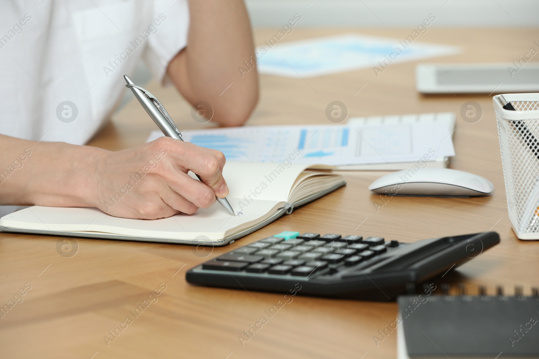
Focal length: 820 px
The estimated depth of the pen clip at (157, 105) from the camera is 616 mm.
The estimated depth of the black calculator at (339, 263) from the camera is 485 mm.
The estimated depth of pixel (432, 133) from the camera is 753 mm.
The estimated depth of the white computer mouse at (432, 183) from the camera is 610 mm.
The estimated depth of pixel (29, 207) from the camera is 632 mm.
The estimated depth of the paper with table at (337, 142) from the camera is 761 mm.
